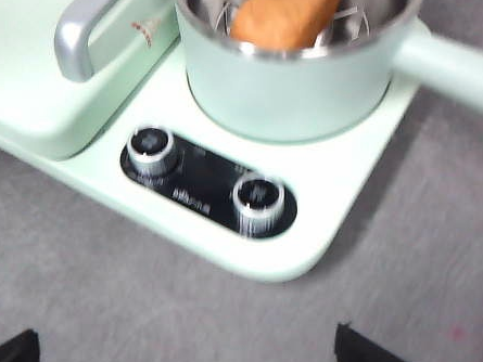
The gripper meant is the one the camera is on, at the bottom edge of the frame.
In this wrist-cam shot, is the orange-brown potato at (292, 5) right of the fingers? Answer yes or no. yes
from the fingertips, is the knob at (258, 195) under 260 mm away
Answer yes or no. yes
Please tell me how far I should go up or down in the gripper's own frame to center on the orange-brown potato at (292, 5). up: 0.089 m
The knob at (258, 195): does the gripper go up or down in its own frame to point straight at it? down
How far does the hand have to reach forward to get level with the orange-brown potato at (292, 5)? 0.219 m
